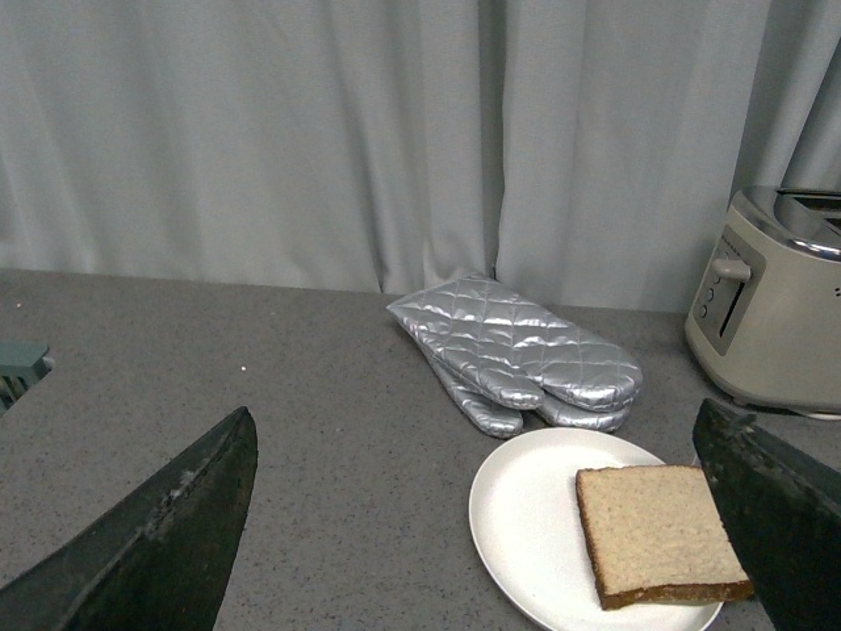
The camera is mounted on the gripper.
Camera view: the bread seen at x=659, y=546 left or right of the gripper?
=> Right.
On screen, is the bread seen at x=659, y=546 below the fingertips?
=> Yes.
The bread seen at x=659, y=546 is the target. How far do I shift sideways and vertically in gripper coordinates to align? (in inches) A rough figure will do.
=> Right 6 inches and down 10 inches.
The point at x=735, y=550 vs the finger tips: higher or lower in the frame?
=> Lower.
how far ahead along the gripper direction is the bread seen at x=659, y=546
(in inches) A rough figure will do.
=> ~7 inches.
